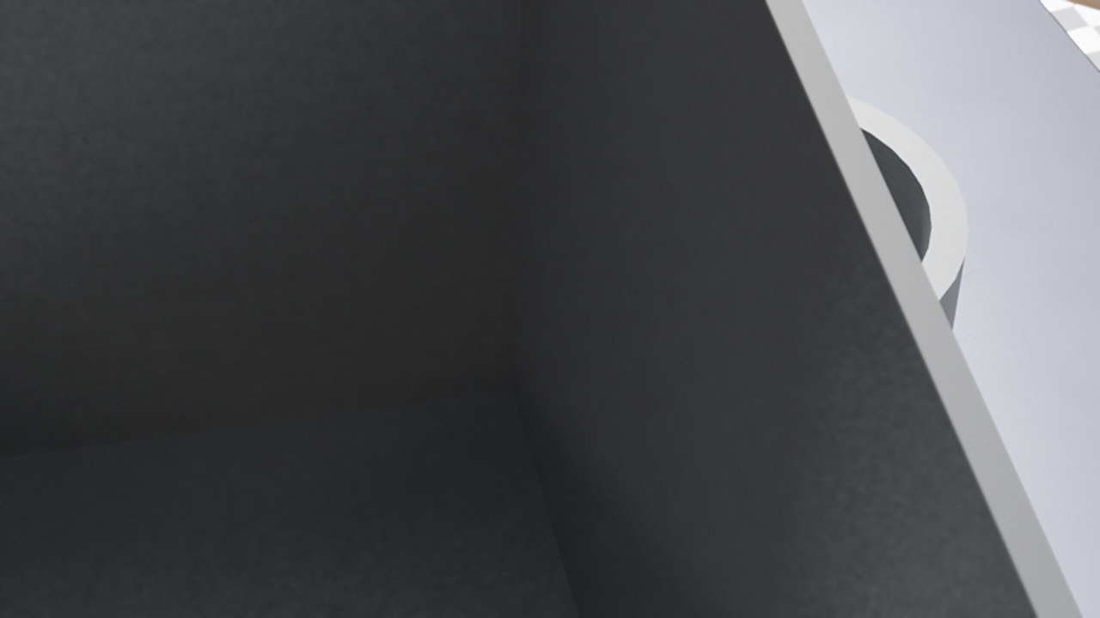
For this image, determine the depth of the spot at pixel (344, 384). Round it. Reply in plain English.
About 63 cm.
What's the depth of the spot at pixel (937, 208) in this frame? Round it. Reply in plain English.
Roughly 62 cm from the viewpoint.
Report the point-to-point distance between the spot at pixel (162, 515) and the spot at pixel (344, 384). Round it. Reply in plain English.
Close to 5 cm.
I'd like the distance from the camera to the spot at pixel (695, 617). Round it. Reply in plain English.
Around 48 cm.
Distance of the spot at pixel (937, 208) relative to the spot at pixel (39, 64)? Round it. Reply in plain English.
Roughly 19 cm.
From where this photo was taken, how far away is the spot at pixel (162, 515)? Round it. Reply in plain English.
61 cm.
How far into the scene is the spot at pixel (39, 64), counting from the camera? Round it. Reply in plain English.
55 cm.
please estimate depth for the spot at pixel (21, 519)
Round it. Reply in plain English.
Maybe 61 cm.
